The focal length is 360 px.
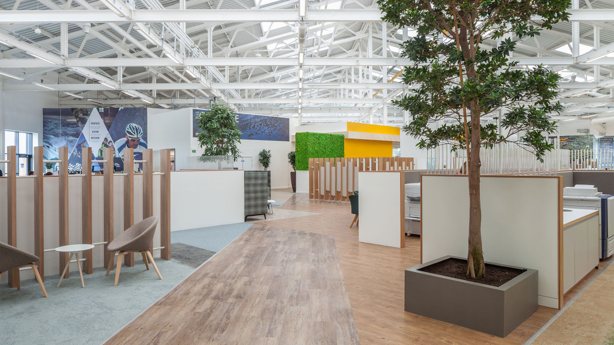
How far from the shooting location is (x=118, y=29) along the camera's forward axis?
9172mm

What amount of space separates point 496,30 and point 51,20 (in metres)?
8.13

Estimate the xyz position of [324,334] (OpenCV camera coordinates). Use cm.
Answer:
(13, 119, 262)

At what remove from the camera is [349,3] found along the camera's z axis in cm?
1302

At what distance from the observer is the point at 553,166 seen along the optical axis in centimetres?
424

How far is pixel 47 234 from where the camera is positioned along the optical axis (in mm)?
4160

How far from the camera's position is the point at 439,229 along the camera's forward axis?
3.80 meters

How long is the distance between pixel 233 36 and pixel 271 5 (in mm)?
1965

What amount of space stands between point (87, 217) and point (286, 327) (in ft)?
9.51

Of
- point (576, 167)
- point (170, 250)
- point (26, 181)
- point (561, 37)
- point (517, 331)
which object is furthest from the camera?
point (561, 37)

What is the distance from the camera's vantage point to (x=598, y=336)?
256cm

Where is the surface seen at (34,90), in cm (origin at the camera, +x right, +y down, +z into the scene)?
(-1114, -335, 1458)

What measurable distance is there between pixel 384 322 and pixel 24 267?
3.56 m

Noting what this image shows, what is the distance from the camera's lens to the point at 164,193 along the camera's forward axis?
191 inches

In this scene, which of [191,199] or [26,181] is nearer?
[26,181]

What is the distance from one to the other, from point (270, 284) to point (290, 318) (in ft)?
2.86

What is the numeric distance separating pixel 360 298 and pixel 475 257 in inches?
42.7

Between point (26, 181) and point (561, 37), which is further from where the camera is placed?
point (561, 37)

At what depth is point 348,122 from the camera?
17141mm

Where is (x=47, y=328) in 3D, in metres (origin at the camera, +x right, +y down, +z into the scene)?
(-2.01, 1.21, 2.76)

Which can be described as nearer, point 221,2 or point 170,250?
point 170,250

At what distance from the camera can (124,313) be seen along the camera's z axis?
304 cm

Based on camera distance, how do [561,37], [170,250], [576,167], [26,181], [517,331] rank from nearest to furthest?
[517,331] → [26,181] → [170,250] → [576,167] → [561,37]
